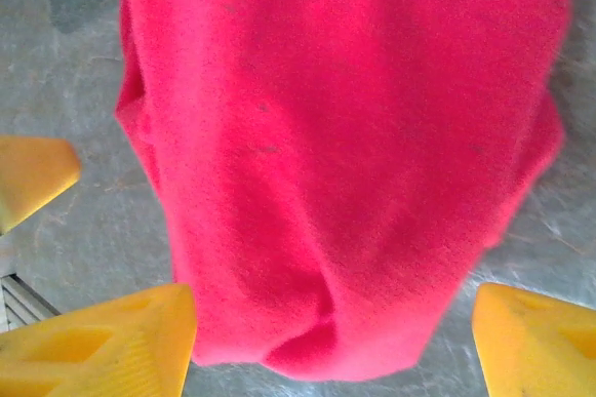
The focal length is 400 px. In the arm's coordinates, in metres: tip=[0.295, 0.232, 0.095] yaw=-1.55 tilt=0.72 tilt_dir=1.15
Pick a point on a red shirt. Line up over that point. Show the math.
Red shirt: at (339, 145)
Spot straight below the gripper: (358, 286)
Gap right in the picture ≈ -0.009 m
Gap up in the picture ≈ 0.034 m
Picture right, in the arm's axes = (cos(yaw), sin(yaw)) = (cos(-1.55), sin(-1.55)) = (0.021, -1.000)
Picture up, in the arm's axes = (-sin(yaw), cos(yaw)) = (1.000, 0.021)
Move = gap right · picture right + gap up · picture up = -0.009 · (0.021, -1.000) + 0.034 · (1.000, 0.021) = (0.034, 0.010) m
New position = tip + move = (0.295, 0.232) + (0.034, 0.010) = (0.329, 0.242) m
Distance to move = √(0.034² + 0.010²) = 0.035 m
Lined up before the move (within 0.02 m)? 0.035 ≥ 0.02, so no
